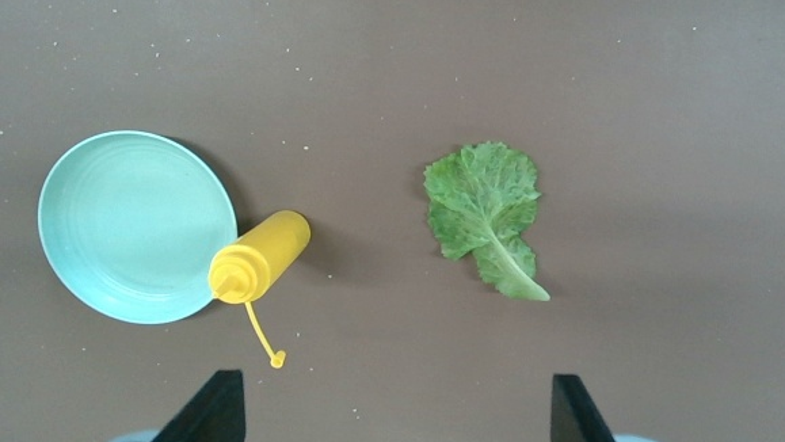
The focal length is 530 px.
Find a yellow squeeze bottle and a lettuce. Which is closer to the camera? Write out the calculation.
Yellow squeeze bottle: at (248, 266), depth ≈ 39.3 cm
Lettuce: at (483, 193), depth ≈ 51.6 cm
Comparison: 39.3 < 51.6
Closer: yellow squeeze bottle
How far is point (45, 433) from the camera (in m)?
0.591
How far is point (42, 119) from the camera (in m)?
0.522
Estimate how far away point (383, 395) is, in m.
0.577
